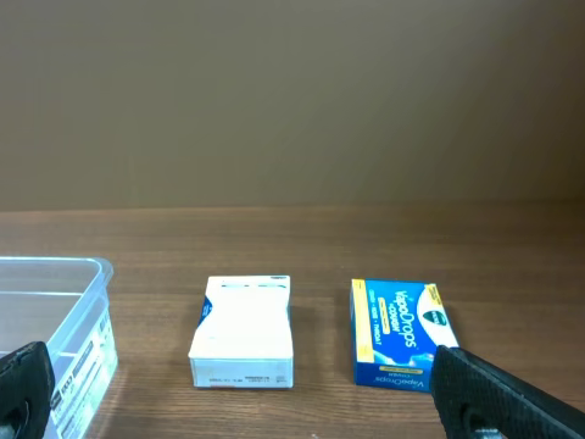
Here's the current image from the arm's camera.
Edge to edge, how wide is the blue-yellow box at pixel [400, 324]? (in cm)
8.1 cm
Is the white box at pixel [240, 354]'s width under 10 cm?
Yes
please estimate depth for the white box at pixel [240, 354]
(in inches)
11.7 in
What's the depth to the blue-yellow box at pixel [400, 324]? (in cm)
33.2 cm
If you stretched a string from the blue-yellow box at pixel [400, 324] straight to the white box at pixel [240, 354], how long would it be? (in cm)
13.8 cm
